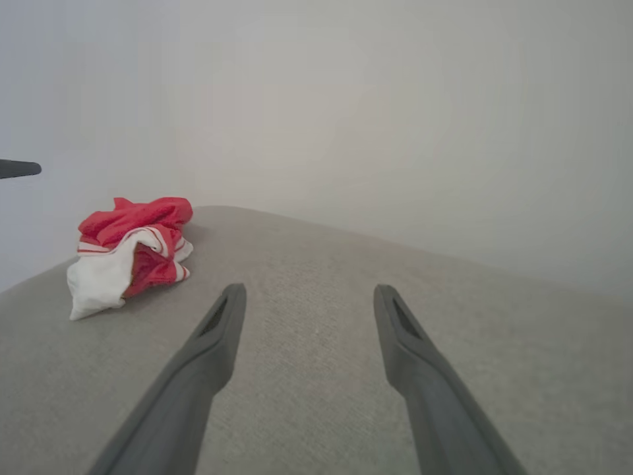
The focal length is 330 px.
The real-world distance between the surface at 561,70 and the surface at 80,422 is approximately 559 mm.
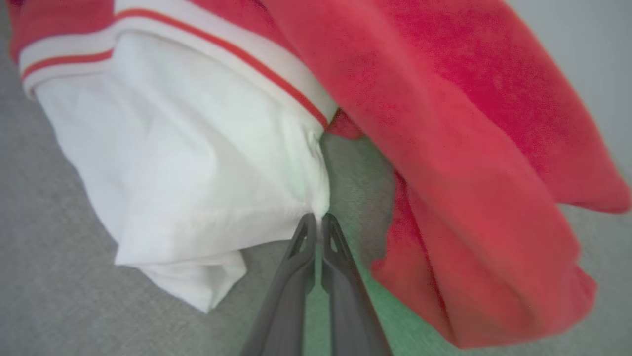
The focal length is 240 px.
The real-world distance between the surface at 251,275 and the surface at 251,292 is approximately 7 mm.
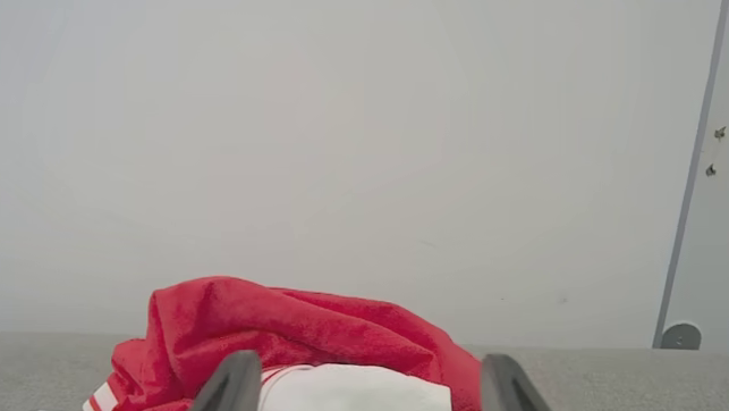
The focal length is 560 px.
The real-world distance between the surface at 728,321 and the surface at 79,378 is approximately 643 mm.
